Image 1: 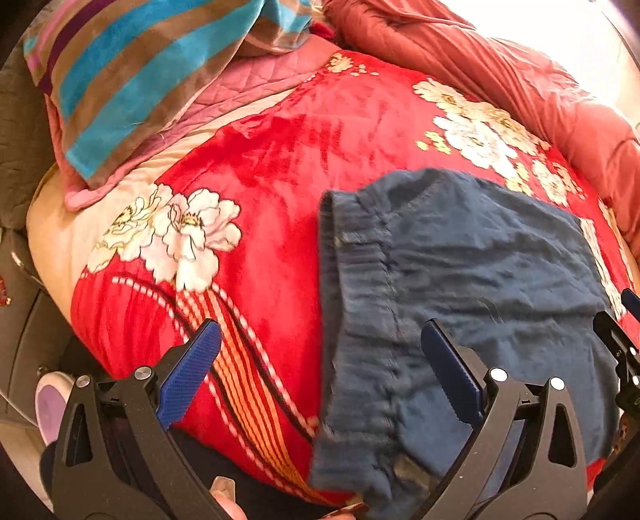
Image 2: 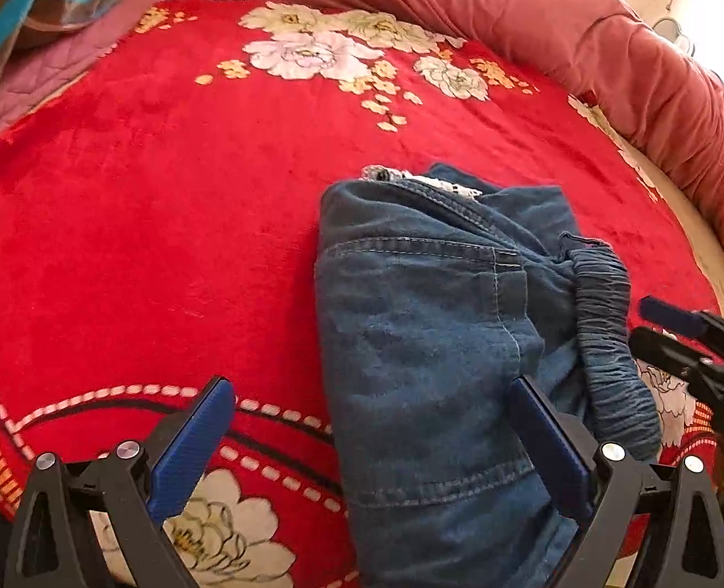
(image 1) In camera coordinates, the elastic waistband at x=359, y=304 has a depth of 14.6 cm.
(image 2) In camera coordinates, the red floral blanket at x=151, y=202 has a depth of 16.8 cm.
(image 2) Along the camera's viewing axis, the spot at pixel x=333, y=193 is 15.1 cm out.
